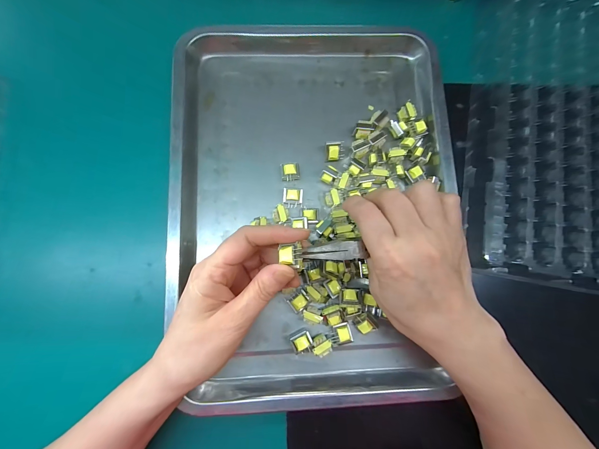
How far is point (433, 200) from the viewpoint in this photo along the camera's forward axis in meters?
0.18

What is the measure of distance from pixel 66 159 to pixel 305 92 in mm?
299

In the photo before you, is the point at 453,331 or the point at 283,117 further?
the point at 283,117

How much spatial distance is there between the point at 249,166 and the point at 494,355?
0.27 m

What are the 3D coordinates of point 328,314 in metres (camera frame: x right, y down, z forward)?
(0.027, 0.086, 0.243)

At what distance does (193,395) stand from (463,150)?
37.4cm

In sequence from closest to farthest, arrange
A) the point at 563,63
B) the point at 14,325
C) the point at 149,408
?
1. the point at 149,408
2. the point at 14,325
3. the point at 563,63

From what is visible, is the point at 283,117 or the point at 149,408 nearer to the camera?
the point at 149,408

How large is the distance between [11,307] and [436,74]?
519mm

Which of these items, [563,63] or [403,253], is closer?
[403,253]

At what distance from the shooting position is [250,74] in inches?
11.54

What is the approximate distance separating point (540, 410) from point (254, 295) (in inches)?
8.70

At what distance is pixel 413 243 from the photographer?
0.562 ft

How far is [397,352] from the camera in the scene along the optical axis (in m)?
0.26

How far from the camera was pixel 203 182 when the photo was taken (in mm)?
269

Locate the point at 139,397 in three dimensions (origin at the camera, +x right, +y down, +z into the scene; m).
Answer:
(-0.104, 0.112, 0.166)

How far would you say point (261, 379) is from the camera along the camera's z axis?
24.7 cm

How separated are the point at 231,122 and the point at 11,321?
1.026 feet

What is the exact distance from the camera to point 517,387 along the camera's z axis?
0.598 ft

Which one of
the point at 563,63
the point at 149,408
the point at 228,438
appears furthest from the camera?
the point at 563,63

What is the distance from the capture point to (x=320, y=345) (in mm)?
239

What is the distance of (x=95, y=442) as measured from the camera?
0.556 feet

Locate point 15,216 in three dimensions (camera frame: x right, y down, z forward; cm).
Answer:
(-30.2, -0.8, 27.2)
